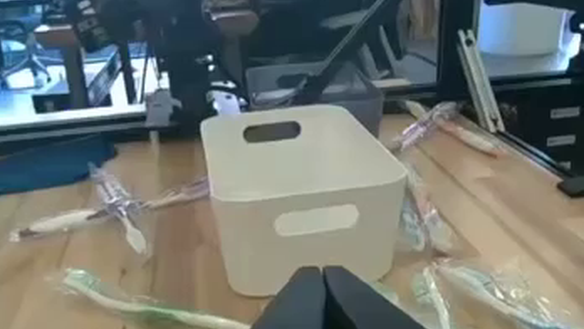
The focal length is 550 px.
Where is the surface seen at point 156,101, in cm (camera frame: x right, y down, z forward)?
(-18.0, -8.3, 72.5)

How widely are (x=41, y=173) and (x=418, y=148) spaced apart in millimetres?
438

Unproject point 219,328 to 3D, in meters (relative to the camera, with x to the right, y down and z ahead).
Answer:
(-0.048, 0.108, 0.355)

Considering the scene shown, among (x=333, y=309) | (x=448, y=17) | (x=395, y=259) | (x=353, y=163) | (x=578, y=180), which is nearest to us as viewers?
(x=333, y=309)

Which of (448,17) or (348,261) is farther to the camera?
(448,17)

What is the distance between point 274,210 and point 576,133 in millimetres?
644

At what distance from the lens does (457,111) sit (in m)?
0.742

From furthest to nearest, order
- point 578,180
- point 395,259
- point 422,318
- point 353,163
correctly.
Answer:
point 578,180 → point 353,163 → point 395,259 → point 422,318

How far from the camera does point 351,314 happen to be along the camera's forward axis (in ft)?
0.267

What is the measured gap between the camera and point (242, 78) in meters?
0.744

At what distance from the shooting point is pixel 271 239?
0.350m

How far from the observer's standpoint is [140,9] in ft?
1.778

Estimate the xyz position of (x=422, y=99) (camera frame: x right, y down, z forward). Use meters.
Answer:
(0.185, -0.091, 0.782)

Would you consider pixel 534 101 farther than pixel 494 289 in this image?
Yes

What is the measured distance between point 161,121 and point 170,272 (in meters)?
0.336

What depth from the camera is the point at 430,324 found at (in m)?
0.346

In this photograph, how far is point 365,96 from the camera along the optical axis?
25.90 inches

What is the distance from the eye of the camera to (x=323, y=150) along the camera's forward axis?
1.706ft

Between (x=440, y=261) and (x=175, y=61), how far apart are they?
0.440 m

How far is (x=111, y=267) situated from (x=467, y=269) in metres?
0.274

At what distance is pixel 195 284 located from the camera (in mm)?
404

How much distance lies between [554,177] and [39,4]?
14.072 ft

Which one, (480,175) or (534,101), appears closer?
(480,175)
